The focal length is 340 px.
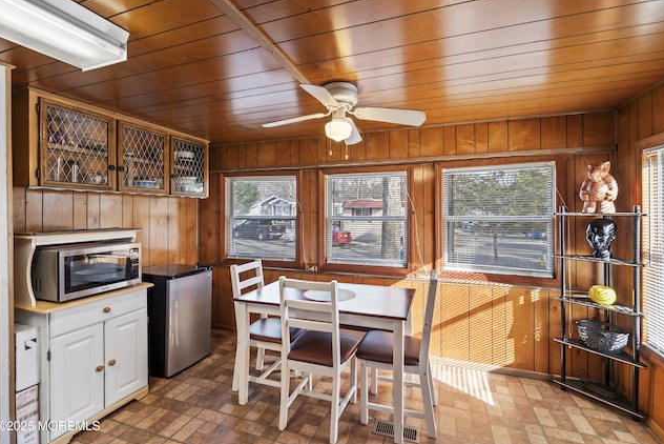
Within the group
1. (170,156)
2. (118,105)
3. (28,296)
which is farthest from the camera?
(170,156)

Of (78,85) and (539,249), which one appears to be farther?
(539,249)

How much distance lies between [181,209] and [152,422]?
2298 millimetres

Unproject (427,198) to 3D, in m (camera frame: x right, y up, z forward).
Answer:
(0.95, 0.24, 3.33)

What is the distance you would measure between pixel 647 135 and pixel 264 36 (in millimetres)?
2685

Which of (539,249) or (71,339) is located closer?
(71,339)

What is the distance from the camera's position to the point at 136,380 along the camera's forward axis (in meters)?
2.65

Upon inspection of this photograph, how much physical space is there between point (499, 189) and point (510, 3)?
2.04 metres

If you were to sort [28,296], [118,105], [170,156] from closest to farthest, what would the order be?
[28,296]
[118,105]
[170,156]

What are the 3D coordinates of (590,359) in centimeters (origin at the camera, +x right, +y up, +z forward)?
(223, -118, 288)

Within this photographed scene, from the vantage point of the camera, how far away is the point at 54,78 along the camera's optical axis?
211 centimetres

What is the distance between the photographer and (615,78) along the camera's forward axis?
7.15 feet

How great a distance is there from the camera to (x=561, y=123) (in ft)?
9.56

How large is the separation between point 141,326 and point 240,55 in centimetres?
222

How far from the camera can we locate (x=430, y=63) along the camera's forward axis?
6.37 ft

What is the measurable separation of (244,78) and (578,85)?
225 cm

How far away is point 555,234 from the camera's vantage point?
2953mm

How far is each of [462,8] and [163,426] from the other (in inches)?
119

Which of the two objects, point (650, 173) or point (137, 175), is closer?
point (650, 173)

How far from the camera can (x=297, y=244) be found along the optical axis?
386cm

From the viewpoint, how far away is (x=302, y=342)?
2.45 m

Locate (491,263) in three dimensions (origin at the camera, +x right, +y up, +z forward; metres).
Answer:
(1.51, -0.39, 3.19)

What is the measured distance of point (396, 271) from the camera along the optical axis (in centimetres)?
343
